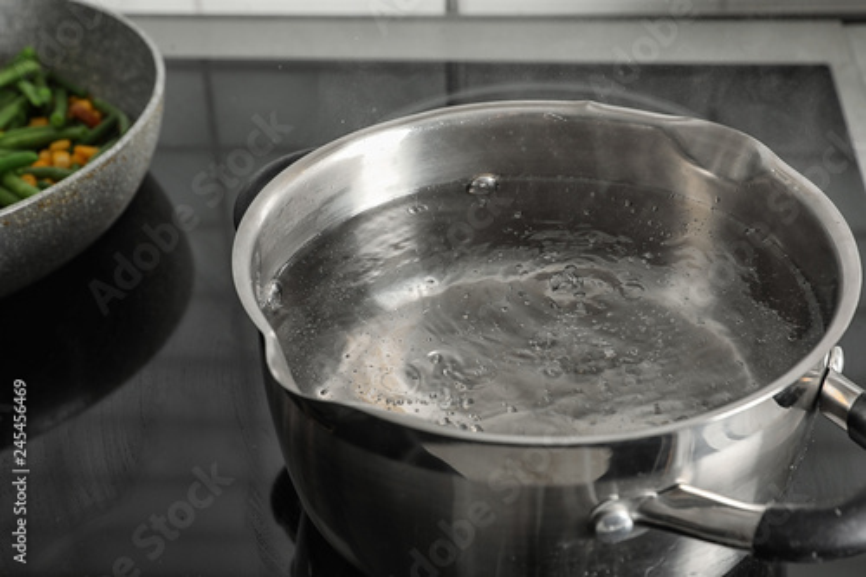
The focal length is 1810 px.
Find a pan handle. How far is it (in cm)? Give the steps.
Location: (262, 182)
Endpoints: (232, 213), (312, 149)
Apparent size = √((312 − 232)² + (213 − 149)²) = 102 px
Physical size ≈ 3.8 cm
Depth = focal length × physical size / apparent size = 1810 × 3.8 / 102 = 67.4 cm
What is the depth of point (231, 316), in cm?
73.7
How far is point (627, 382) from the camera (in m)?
0.62
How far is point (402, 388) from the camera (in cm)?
63.0
